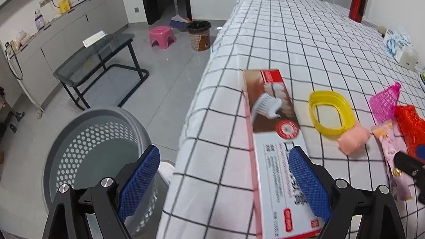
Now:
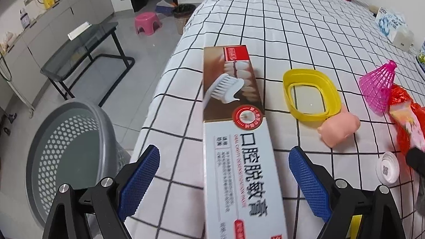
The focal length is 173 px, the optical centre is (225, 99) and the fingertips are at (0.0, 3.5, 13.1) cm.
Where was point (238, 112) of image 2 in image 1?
[280, 125]
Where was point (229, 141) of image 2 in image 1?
[276, 148]
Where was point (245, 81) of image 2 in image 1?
[282, 100]
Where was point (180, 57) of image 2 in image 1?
[216, 75]
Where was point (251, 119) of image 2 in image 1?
[291, 131]
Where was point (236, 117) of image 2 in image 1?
[279, 129]
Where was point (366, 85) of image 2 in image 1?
[375, 104]
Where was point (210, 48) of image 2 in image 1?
[249, 70]
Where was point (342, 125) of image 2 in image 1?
[356, 137]
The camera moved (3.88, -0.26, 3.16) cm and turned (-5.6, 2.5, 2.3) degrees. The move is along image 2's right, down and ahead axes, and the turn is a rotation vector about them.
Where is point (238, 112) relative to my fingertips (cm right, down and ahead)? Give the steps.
Match in image 1: (280, 125)
Lens distortion: too large to triangulate
Estimated depth: about 14.2 cm
Right of the camera = (x - centre x) * depth / focal length = (238 - 225) * 14.2 / 173 = 1.1 cm
Down from the camera = (y - centre y) * depth / focal length = (112 - 99) * 14.2 / 173 = 1.1 cm
From the fingertips = (right, down, depth) - fingertips = (1.1, 1.1, 14.2) - (0.0, 3.5, 13.1) = (1.1, -2.4, 1.1) cm
Between the fingers? no
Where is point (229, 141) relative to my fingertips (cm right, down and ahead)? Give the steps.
Match in image 1: (276, 148)
Lens distortion: too large to triangulate
Estimated depth: about 12.6 cm
Right of the camera = (x - centre x) * depth / focal length = (229 - 225) * 12.6 / 173 = 0.3 cm
Down from the camera = (y - centre y) * depth / focal length = (141 - 99) * 12.6 / 173 = 3.1 cm
From the fingertips = (right, down, depth) - fingertips = (0.3, 3.1, 12.6) - (0.0, 3.5, 13.1) = (0.3, -0.4, -0.5) cm
Between the fingers? yes
